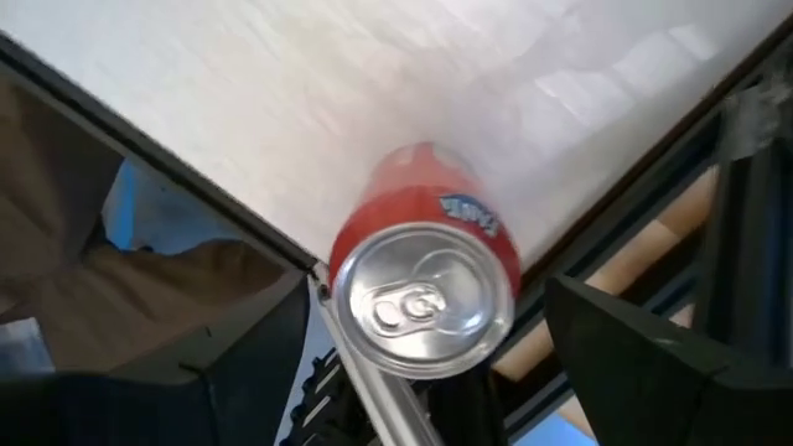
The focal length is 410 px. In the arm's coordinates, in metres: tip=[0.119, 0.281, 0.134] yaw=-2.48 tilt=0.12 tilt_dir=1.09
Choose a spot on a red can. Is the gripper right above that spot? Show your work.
Red can: at (421, 279)
Where the gripper would land: (440, 262)
Error right in the image ≈ -0.006 m
Error up in the image ≈ -0.006 m
Image right, in the arm's axes = (cos(yaw), sin(yaw)) = (cos(-2.48), sin(-2.48)) = (-0.789, -0.614)
Image up, in the arm's axes = (-sin(yaw), cos(yaw)) = (0.614, -0.789)
Move = error right × image right + error up × image up = -0.006 × (-0.789, -0.614) + (-0.006) × (0.614, -0.789) = (0.001, 0.008) m
New position = tip + move = (0.119, 0.281) + (0.001, 0.008) = (0.120, 0.289) m
Distance to move = √(0.001² + 0.008²) = 0.008 m
Lined up (within 0.02 m)? 0.008 < 0.02, so yes
